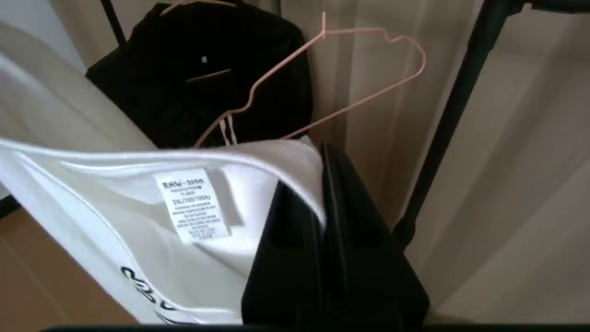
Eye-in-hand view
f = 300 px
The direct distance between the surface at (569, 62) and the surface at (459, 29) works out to 16.9 cm.
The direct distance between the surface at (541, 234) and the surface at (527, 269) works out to 16.3 cm.
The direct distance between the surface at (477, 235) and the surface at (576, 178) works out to 27.3 cm.
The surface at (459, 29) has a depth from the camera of 48.3 cm.
